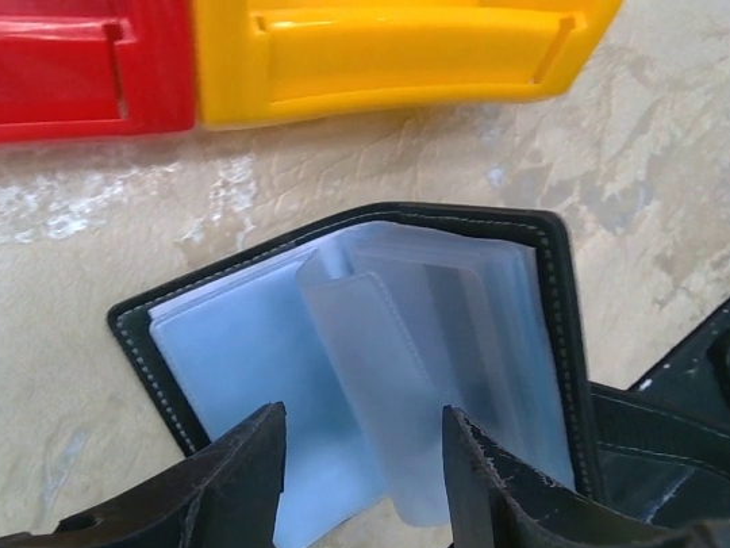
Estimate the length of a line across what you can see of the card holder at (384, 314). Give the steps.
Physical size ≈ 10.1 cm
Edges: (327, 220), (380, 496)
Apparent size = √((380 − 327)² + (496 − 220)²) = 281 px
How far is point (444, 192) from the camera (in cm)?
19.4
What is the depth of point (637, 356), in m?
0.254
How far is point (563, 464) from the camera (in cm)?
13.1
